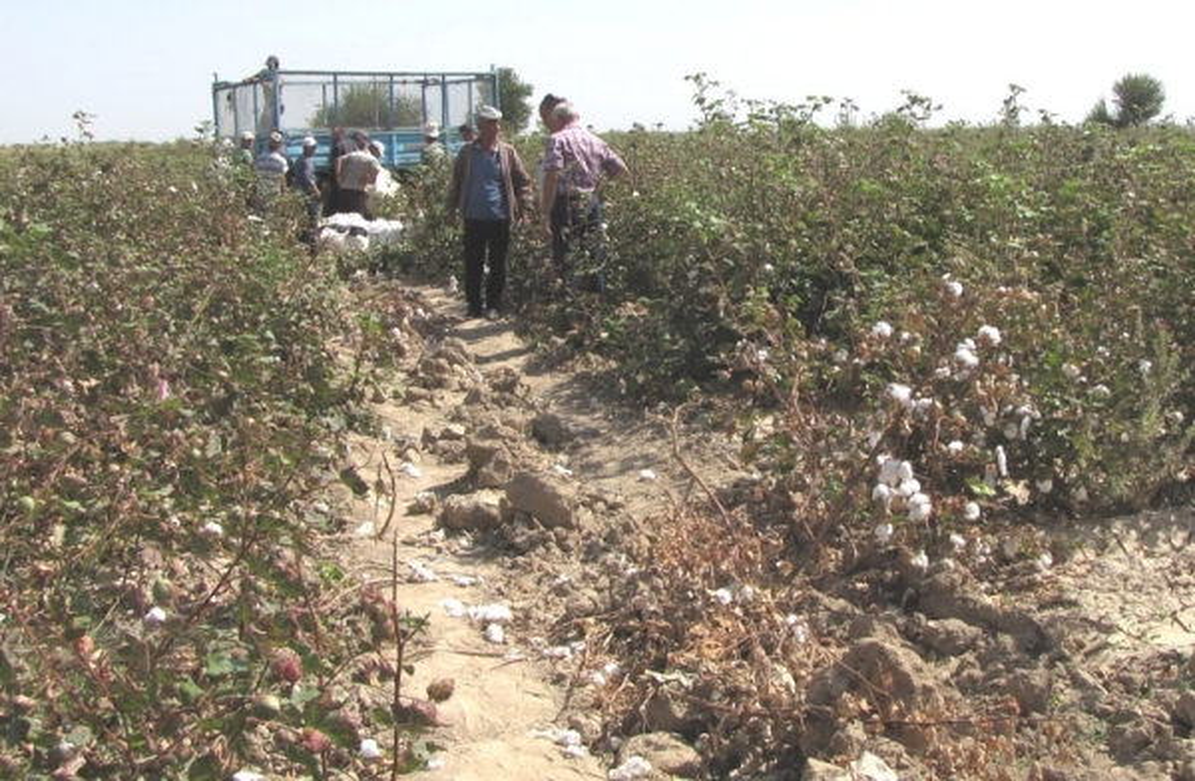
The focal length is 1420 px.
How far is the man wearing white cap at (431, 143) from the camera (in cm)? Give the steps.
Opposite edges: (435, 121), (431, 165)
Real span ≈ 39.1 cm
Apparent span = √((435 - 431)² + (165 - 121)²) = 44 px
Depth = focal length × real span / apparent span = 1420 × 39.1 / 44 = 1261.9 cm
